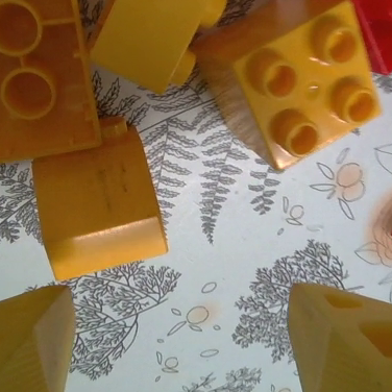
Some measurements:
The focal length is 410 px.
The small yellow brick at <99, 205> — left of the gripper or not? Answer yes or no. Yes.
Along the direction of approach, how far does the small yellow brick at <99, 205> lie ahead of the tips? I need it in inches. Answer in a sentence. For the fingertips to be even with the small yellow brick at <99, 205>, the arm must advance 0.9 in.
